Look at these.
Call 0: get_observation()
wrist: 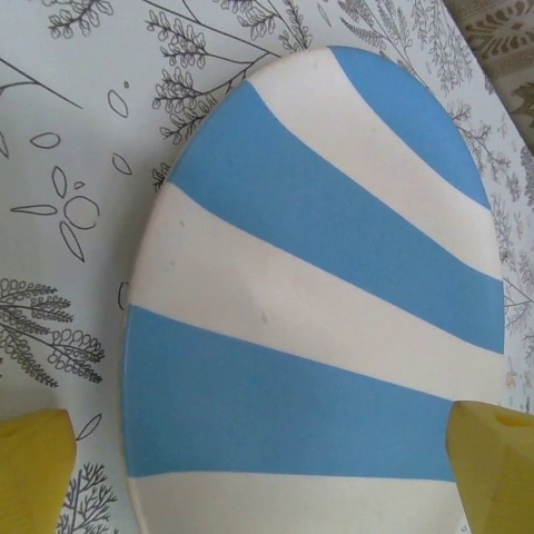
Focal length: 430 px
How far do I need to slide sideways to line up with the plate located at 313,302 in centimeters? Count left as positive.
-1.8
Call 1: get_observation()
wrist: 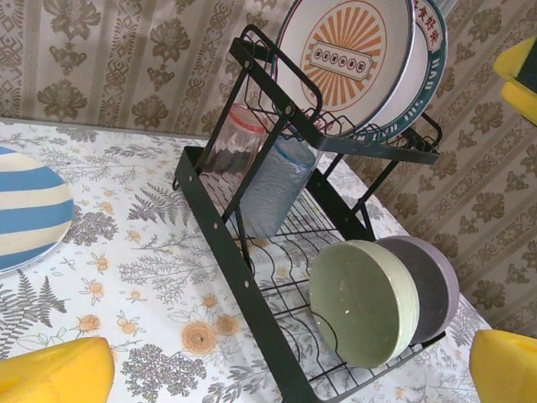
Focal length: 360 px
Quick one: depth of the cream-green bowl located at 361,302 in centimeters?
47.2
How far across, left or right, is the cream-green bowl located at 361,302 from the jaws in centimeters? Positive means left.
-10.3
